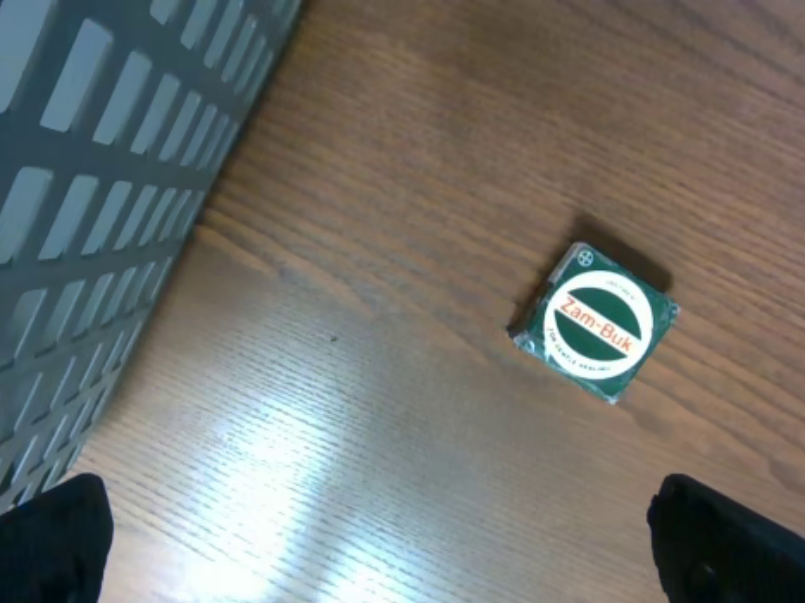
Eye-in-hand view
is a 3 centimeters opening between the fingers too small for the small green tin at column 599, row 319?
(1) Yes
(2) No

(1) Yes

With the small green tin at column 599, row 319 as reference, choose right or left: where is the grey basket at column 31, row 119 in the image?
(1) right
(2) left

(2) left

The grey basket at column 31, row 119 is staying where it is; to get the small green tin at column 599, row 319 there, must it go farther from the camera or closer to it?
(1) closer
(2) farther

(1) closer

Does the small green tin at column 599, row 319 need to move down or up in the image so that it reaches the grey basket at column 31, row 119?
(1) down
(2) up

(2) up

